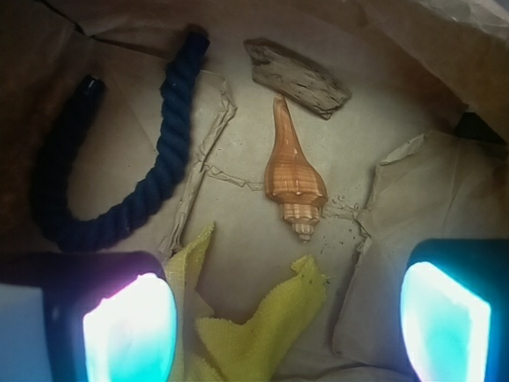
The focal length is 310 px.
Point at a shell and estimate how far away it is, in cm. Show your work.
Location: (294, 179)
Endpoints: (264, 181), (307, 161)
Size in pixels = √((307 − 264)² + (181 − 161)²) = 47 px
Real size ≈ 2.6 cm
Depth = focal length × real size ÷ size in pixels = 310 × 2.6 ÷ 47 = 17.1 cm
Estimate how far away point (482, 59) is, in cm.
10.7
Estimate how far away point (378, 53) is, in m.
0.17
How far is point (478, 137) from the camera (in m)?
0.17
